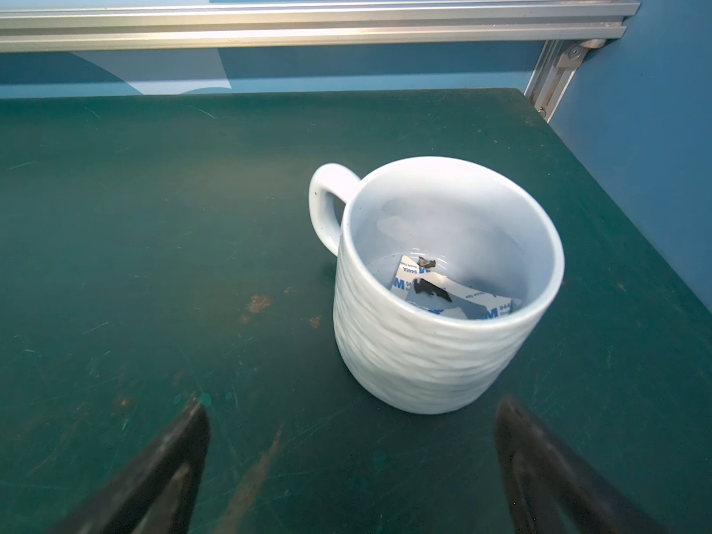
<question>Tell me how far the end effector's fingertips are from the pale mug at [436, 352].
Options: 0.04 meters | 0.02 meters</question>
<answer>0.04 meters</answer>
